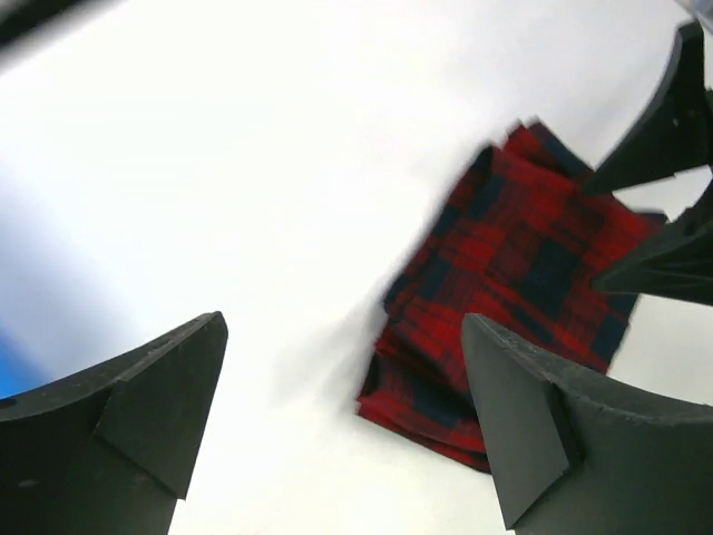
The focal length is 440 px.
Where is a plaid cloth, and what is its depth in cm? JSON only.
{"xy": [516, 245], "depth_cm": 38.7}
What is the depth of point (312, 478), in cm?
34.9
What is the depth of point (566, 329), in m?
0.38
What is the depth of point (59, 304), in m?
0.35
